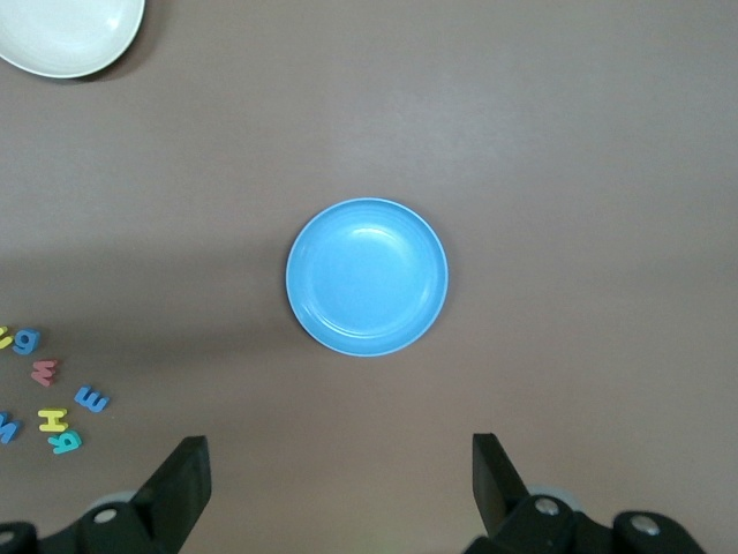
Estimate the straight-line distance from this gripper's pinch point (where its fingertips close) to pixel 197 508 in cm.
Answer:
5.2

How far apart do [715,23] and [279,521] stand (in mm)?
852

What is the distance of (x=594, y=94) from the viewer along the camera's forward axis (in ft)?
1.762

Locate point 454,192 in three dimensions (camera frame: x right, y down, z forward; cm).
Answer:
(10.3, -10.8, 55.4)

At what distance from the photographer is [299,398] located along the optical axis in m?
0.599

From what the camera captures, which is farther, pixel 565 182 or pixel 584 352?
pixel 584 352

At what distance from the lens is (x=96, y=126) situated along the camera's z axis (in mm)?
518

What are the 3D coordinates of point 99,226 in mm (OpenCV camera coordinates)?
(-332, -64, 541)

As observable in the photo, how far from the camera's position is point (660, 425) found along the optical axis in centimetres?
63.4

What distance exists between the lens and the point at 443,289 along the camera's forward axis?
553mm

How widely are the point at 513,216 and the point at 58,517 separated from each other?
2.439ft

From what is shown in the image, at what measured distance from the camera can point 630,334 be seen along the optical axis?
603 mm

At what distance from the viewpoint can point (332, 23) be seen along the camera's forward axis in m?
0.508

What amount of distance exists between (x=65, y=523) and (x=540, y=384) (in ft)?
2.263

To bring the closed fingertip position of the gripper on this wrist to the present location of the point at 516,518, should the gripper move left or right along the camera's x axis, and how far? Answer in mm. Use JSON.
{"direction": "right", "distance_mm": 44}

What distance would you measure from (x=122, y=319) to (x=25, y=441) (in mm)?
222

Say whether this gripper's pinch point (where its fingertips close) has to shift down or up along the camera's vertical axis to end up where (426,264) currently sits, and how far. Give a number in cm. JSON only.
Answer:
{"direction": "up", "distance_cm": 7.7}

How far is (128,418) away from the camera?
1.946 ft

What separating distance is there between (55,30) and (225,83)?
187 millimetres

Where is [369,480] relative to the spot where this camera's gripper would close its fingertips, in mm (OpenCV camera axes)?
(8, 226, 466)

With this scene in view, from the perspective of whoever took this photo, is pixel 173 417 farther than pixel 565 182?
Yes

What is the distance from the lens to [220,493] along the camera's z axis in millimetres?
623

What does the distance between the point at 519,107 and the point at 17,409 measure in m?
0.749

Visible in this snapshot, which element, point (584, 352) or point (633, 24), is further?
point (584, 352)

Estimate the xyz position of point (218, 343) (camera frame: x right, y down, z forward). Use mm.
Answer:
(-199, 84, 578)
